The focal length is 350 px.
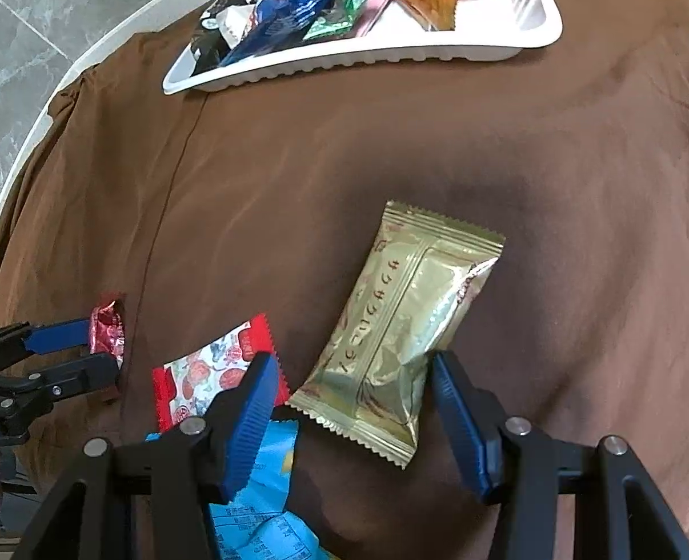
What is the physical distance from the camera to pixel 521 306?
0.117 meters

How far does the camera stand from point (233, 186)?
0.614 feet

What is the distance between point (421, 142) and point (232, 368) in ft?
0.438

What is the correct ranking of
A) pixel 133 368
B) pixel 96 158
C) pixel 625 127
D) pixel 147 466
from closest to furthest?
1. pixel 147 466
2. pixel 625 127
3. pixel 133 368
4. pixel 96 158

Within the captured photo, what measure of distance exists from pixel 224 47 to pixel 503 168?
7.79 inches

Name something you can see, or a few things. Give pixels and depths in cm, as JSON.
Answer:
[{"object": "gold packet", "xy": [409, 331], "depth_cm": 11.7}, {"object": "round table", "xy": [120, 36], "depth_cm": 33.8}, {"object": "white tray", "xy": [392, 46], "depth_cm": 14.5}]

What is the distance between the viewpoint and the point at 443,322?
117 mm

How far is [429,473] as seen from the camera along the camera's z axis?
0.112 metres

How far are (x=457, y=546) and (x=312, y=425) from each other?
7.7cm

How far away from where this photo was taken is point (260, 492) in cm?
11.0

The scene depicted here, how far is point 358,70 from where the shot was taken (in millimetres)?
181

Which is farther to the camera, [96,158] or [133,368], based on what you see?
[96,158]

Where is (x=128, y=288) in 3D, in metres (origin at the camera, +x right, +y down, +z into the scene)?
(-0.144, 0.007, 0.199)

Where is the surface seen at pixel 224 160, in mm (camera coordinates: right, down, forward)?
(-75, -74, 198)

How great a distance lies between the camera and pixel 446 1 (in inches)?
5.06

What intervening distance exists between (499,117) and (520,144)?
0.019m

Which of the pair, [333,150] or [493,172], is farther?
[333,150]

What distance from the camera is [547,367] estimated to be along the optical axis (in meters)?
0.108
